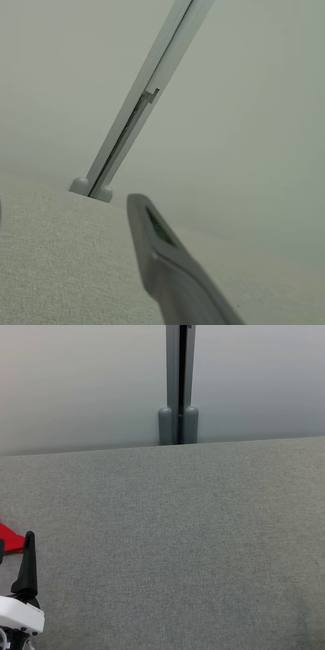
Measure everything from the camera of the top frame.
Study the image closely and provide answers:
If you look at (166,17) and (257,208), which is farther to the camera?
(257,208)

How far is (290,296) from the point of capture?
1.699 ft

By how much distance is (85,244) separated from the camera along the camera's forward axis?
340 mm

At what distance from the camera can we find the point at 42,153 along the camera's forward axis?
0.709 meters

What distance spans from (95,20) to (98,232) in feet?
1.458

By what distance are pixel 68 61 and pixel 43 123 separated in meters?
0.146

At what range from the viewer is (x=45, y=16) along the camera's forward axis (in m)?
0.588

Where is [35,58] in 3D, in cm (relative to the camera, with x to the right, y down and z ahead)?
(-25.0, -21.2, 61.4)

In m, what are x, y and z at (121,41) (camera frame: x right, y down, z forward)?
(-0.082, -0.246, 0.663)

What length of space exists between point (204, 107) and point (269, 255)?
0.351m

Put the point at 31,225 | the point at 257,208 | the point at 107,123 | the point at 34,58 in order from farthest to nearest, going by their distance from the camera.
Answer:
1. the point at 257,208
2. the point at 107,123
3. the point at 34,58
4. the point at 31,225

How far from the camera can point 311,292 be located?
0.583 m

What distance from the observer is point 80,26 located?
24.47 inches

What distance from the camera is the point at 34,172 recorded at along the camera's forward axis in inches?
28.39

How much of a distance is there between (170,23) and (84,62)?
190 millimetres

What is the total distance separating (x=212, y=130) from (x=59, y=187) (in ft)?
1.295

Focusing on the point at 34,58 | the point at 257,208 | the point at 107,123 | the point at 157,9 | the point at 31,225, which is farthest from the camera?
the point at 257,208

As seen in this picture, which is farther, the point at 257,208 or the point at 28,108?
the point at 257,208

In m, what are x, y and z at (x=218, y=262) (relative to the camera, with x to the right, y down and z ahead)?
(0.077, 0.142, 0.478)

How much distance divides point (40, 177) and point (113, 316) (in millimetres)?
533

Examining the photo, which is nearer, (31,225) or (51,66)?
(31,225)

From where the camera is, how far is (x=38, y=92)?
64.5 cm

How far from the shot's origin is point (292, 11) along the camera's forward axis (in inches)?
30.04
